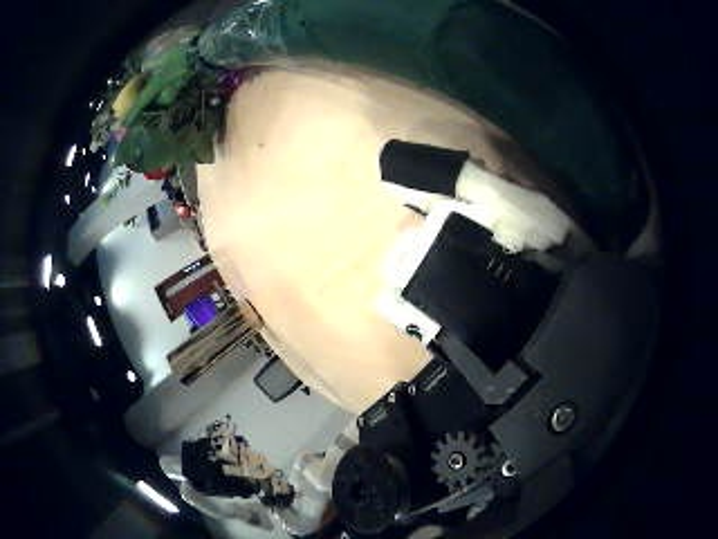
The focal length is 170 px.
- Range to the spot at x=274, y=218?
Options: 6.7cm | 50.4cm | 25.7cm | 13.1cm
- 13.1cm
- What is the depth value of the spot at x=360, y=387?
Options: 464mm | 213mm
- 213mm
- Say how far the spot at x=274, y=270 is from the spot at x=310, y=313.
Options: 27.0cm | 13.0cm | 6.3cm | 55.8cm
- 6.3cm
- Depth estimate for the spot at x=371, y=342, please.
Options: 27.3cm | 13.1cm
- 13.1cm
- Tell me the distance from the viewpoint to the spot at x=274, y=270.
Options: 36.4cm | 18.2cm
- 18.2cm
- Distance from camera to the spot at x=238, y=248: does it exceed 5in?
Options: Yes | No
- Yes
